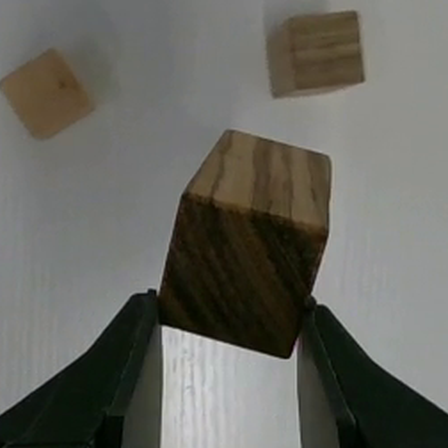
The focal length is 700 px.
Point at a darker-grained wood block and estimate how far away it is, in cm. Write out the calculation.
Location: (246, 242)
Edge pixels: (174, 221), (320, 261)
Size in the image = sqrt((320 - 174)^2 + (261 - 221)^2) = 151 px
Real size ≈ 2.9 cm
Depth = focal length * real size / size in the image = 700 * 2.9 / 151 = 13.4 cm
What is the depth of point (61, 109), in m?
0.305
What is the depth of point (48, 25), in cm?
32.8
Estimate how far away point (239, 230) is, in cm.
13.4
